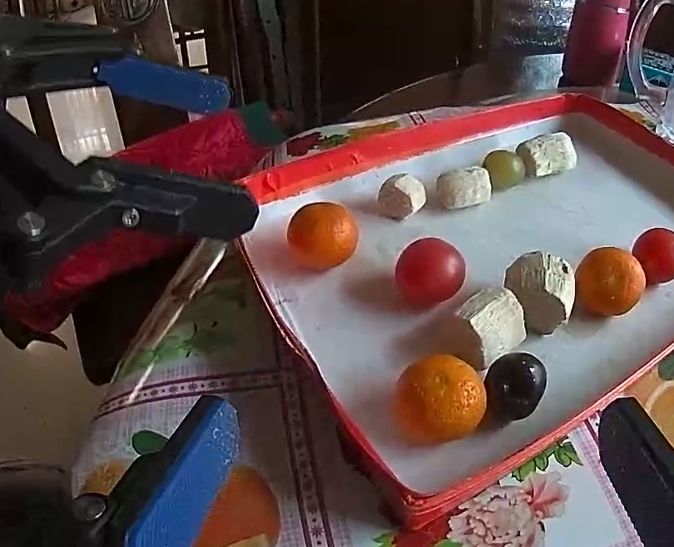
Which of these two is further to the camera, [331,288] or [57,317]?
[57,317]

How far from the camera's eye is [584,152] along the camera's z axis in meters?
0.347

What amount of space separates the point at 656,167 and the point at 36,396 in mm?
1167

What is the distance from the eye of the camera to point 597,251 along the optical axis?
23.0cm

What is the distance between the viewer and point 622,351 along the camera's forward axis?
0.216 meters

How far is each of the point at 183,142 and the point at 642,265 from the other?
68.3 cm

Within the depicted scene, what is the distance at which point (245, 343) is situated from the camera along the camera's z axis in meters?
0.238

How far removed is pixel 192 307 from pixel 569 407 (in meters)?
0.187

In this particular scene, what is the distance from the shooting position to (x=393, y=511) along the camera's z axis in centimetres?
17.4

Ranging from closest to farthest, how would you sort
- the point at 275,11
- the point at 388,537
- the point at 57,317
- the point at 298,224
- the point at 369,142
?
the point at 388,537 → the point at 298,224 → the point at 369,142 → the point at 57,317 → the point at 275,11

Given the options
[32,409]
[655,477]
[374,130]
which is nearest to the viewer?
[655,477]

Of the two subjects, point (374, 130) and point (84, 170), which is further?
point (374, 130)

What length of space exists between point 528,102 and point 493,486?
0.284 metres

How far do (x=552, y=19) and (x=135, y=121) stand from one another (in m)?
0.720

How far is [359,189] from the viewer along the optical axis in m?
0.318

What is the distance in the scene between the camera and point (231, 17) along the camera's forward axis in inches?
30.79

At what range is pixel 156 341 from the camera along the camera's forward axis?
0.804ft

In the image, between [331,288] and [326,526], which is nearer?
[326,526]

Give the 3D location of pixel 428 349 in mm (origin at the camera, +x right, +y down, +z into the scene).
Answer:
(41, 35, 227)

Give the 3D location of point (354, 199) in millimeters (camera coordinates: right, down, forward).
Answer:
(11, -45, 312)

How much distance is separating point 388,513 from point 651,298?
181 millimetres

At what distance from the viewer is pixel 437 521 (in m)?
0.171

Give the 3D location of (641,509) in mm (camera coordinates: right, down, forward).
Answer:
(58, 48, 80)
